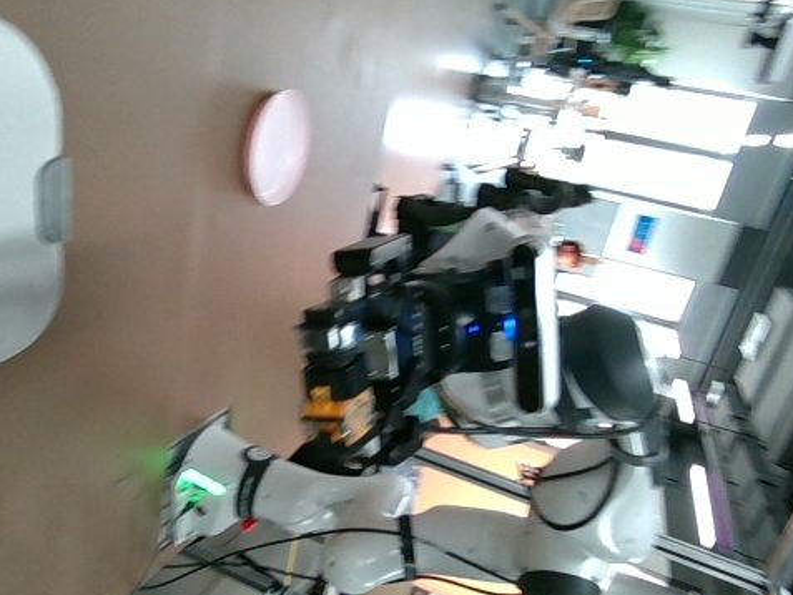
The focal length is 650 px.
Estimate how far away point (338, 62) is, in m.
1.22
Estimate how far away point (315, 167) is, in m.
1.28
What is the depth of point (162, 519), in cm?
114.3
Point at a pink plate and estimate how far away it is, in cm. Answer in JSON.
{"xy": [280, 130], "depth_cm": 107.2}
